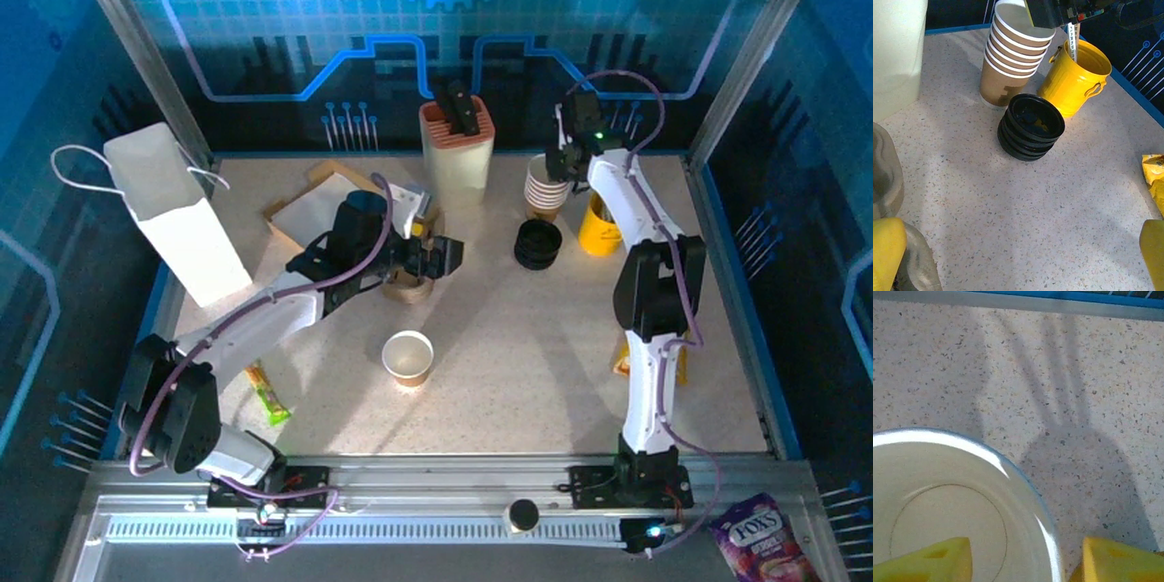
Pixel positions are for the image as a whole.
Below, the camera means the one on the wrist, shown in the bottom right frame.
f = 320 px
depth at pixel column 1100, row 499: 25.4 centimetres.
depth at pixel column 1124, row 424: 26.8 centimetres.
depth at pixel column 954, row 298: 28.2 centimetres.
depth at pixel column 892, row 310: 27.1 centimetres.
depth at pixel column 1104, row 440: 26.4 centimetres.
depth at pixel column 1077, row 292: 30.0 centimetres.
